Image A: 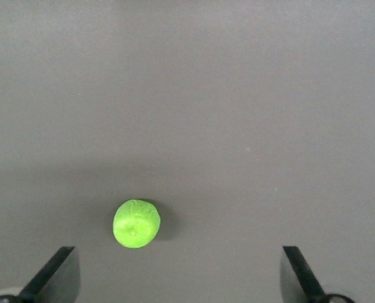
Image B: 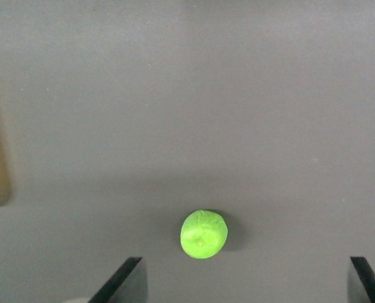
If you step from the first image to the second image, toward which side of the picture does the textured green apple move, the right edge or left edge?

right edge

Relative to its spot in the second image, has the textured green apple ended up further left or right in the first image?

left

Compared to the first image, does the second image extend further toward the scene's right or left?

left

